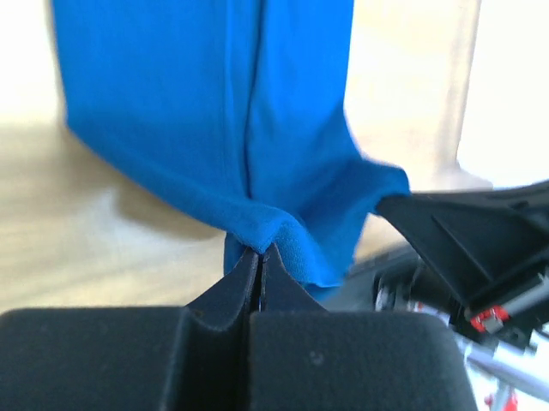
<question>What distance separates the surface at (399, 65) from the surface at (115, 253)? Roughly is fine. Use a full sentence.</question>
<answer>Between the surface at (399, 65) and the surface at (115, 253), the distance is 33 cm.</answer>
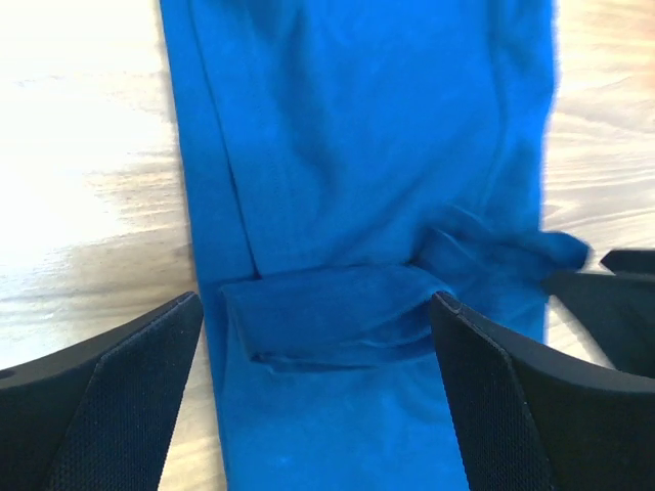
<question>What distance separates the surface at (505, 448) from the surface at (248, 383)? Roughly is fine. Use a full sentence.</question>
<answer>Between the surface at (505, 448) and the surface at (248, 383), the distance is 14 cm.</answer>
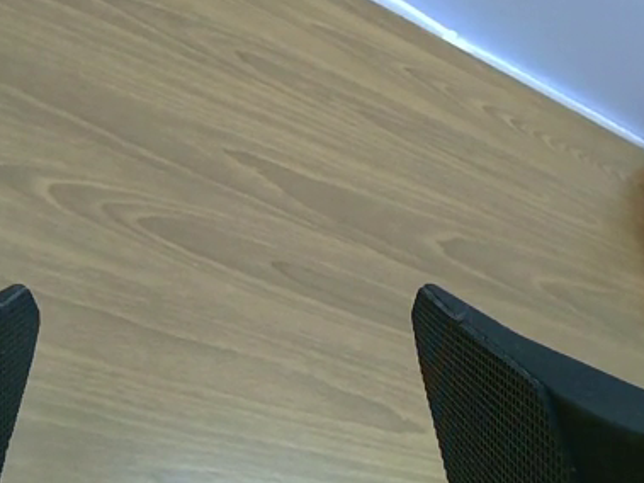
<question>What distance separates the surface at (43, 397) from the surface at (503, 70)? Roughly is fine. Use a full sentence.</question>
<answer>Between the surface at (43, 397) and the surface at (503, 70), the distance is 55 cm.</answer>
